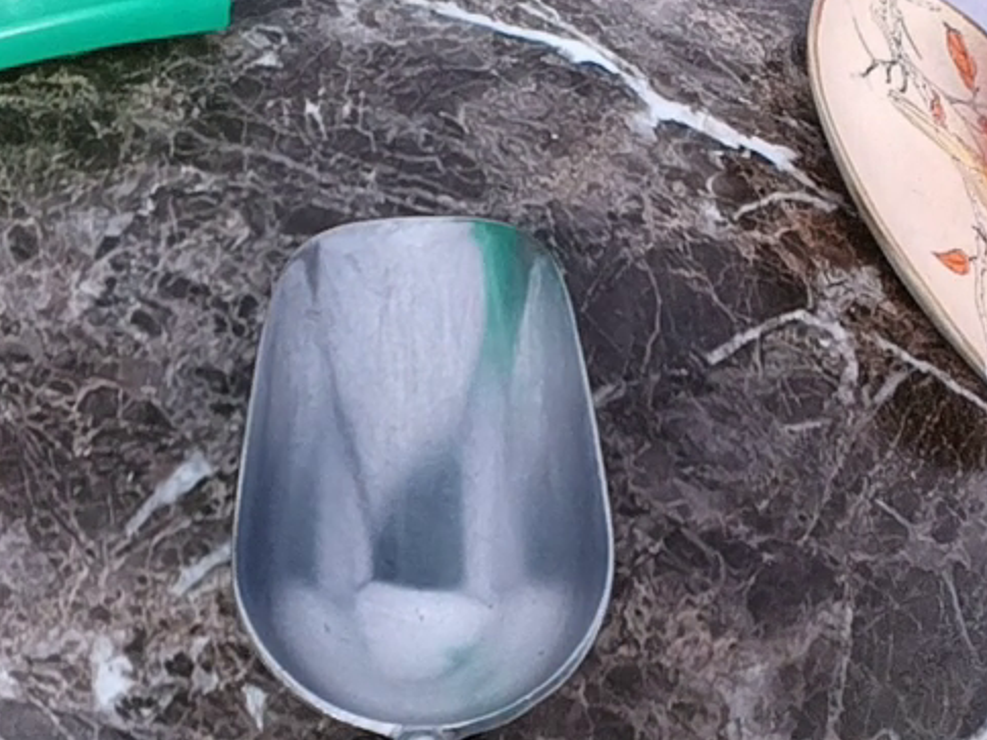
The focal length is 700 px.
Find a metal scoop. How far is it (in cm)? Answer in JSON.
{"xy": [423, 526], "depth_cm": 10.5}
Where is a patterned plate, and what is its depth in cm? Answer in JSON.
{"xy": [908, 78], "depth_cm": 21.0}
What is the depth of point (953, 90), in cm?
21.7
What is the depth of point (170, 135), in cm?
15.9
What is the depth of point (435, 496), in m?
0.107
